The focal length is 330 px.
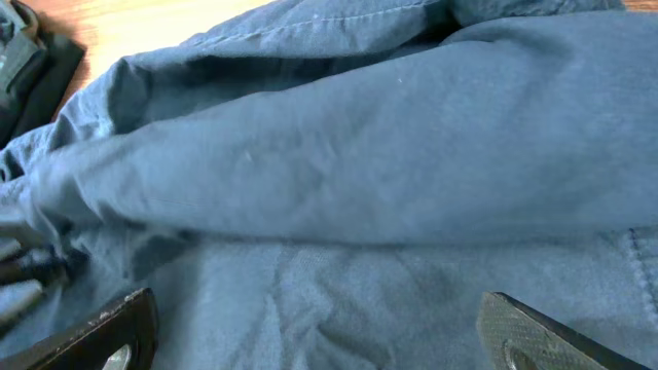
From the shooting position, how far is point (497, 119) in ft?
0.355

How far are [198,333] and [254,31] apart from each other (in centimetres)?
15.7

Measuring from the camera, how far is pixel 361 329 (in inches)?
5.99

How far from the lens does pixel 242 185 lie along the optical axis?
149mm

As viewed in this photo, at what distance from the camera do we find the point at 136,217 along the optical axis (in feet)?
0.604

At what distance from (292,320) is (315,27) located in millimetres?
134

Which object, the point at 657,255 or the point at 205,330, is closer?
the point at 657,255

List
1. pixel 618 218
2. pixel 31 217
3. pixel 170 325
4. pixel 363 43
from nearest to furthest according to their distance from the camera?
1. pixel 618 218
2. pixel 363 43
3. pixel 170 325
4. pixel 31 217

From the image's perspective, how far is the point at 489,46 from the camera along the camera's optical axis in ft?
0.376

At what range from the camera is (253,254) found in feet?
0.603

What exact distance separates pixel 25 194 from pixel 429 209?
0.251 m

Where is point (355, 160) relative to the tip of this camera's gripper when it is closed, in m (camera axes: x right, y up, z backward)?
(0.012, 0.044, -0.034)

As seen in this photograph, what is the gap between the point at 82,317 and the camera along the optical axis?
0.211 m

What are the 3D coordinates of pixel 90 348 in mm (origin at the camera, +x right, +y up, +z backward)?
(-48, -34, -67)

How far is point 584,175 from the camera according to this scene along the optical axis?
102 mm

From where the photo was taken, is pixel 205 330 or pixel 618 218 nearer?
pixel 618 218

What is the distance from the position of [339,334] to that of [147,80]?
17.0cm

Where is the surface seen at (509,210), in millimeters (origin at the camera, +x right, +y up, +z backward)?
(63, -9, -114)

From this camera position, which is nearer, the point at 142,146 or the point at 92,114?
the point at 142,146

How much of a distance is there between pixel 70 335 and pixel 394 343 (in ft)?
0.397

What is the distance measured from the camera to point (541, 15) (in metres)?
0.116

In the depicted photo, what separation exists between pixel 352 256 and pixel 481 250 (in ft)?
0.190

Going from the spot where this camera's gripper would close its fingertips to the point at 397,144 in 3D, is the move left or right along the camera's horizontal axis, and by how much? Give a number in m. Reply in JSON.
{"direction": "right", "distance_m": 0.026}

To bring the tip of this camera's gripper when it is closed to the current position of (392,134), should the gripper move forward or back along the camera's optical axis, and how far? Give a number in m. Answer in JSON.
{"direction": "forward", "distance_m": 0.028}

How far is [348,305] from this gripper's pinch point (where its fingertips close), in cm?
6.7

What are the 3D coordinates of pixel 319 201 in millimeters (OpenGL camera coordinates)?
(-3, -7, -139)

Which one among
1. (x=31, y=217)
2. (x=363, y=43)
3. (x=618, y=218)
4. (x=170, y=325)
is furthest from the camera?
(x=31, y=217)
